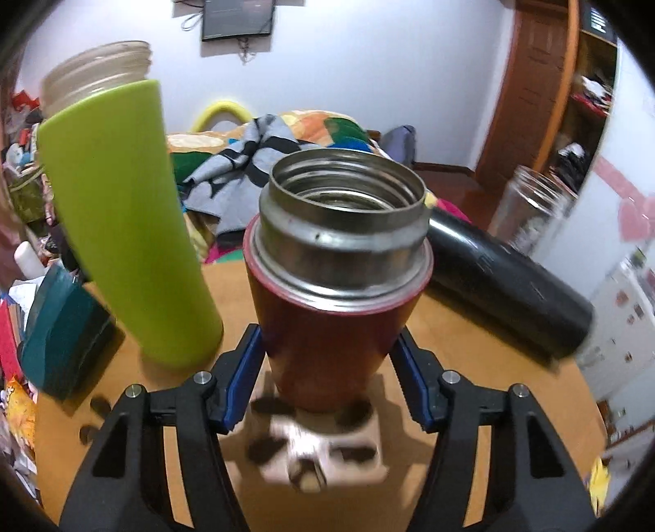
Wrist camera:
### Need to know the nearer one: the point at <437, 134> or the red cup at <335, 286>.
the red cup at <335, 286>

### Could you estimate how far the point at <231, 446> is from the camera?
4.3 inches

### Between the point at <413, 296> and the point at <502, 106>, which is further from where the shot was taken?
the point at <502, 106>

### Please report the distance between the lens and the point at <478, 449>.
4.3 inches

